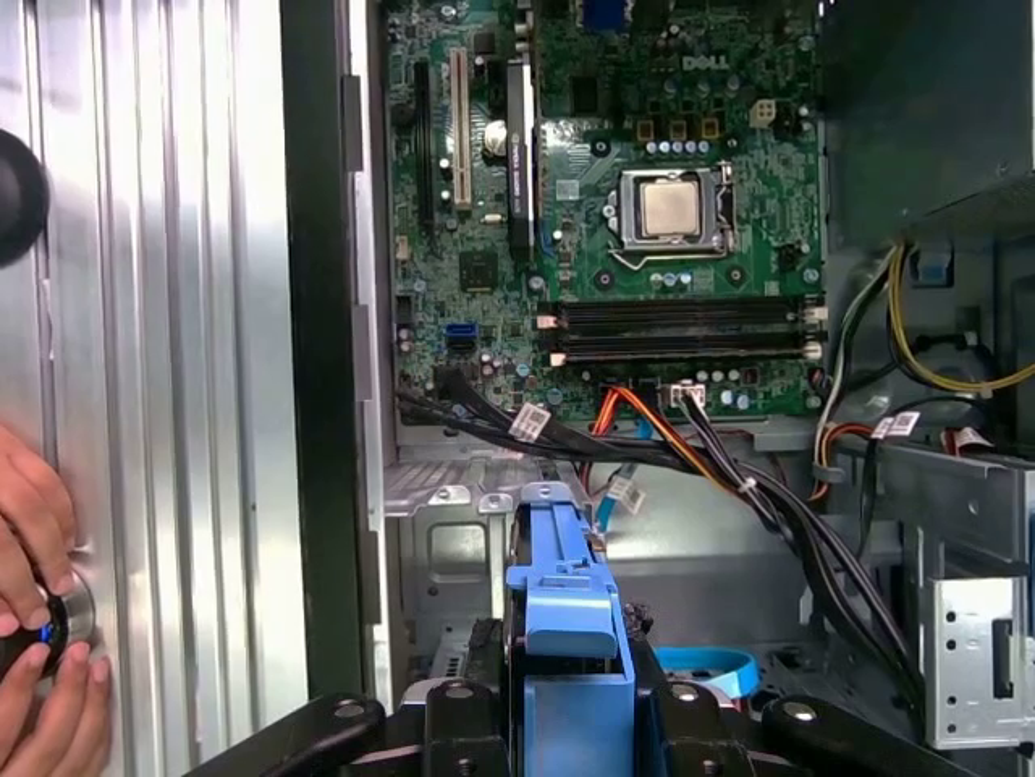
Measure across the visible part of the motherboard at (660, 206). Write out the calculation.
True span ≈ 24.4 cm
Edge pixels: (391, 212), (818, 204)
Apparent span = √((818 − 391)² + (212 − 204)²) = 427 px
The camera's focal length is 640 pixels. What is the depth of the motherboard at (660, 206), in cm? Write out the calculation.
Depth = focal length × true span ÷ apparent span = 640 × 24.4 ÷ 427 = 36.6 cm
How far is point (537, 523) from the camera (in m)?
0.189
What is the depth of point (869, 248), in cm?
35.9
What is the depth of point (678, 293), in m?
0.364
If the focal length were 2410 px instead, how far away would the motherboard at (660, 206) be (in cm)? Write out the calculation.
Depth = focal length × true span ÷ apparent span = 2410 × 24.4 ÷ 427 = 137.7 cm
